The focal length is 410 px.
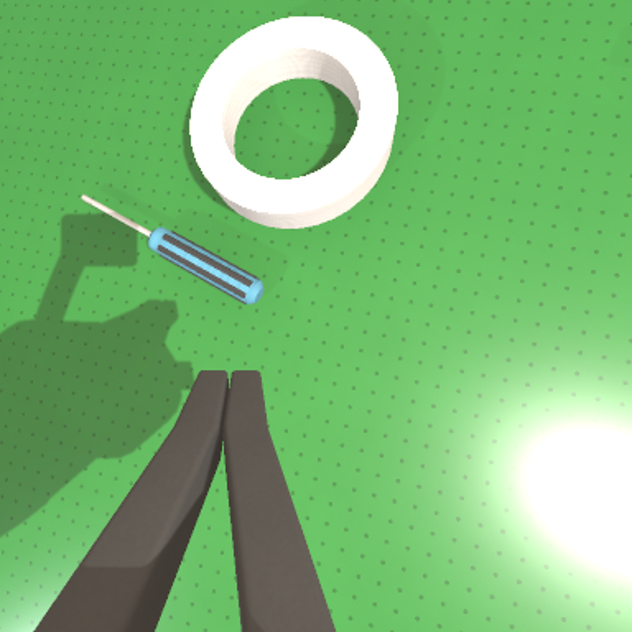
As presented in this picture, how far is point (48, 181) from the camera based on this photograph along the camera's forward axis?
0.260 meters

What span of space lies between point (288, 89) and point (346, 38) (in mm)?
43

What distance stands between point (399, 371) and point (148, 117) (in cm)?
22.3

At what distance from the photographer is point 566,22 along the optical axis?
24.0 centimetres

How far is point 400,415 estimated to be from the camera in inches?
8.74

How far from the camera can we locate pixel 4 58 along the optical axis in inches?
10.88

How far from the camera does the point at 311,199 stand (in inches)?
8.51

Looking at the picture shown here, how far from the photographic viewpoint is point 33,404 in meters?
0.242

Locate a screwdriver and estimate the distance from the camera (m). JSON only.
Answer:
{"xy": [196, 260], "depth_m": 0.227}

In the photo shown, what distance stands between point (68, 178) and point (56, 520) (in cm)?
21.7

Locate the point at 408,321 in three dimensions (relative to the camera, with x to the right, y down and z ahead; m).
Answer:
(0.049, 0.003, 0.228)

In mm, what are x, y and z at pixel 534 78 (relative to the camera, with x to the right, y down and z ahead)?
(117, -129, 238)

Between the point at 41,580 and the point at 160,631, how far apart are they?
79 millimetres

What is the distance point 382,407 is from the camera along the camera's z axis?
0.223 m

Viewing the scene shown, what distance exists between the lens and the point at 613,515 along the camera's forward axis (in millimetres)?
208
